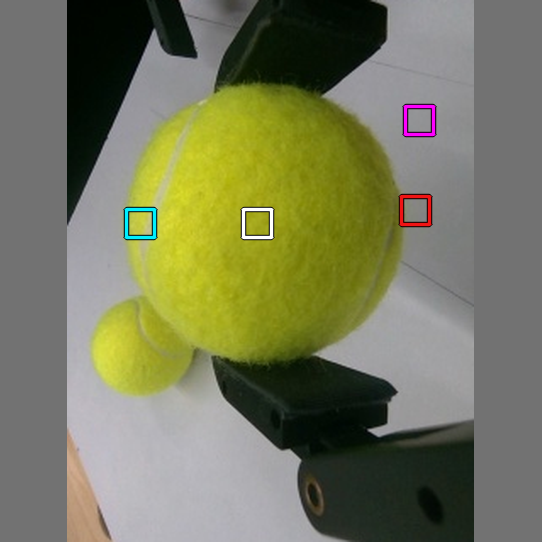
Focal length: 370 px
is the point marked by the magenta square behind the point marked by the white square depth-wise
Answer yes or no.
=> Yes
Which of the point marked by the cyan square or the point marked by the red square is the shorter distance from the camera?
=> I'd say the point marked by the cyan square.
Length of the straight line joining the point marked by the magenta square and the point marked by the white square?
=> That's roughly 6.3in.
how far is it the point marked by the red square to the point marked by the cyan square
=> Around 5.9in, point to point.
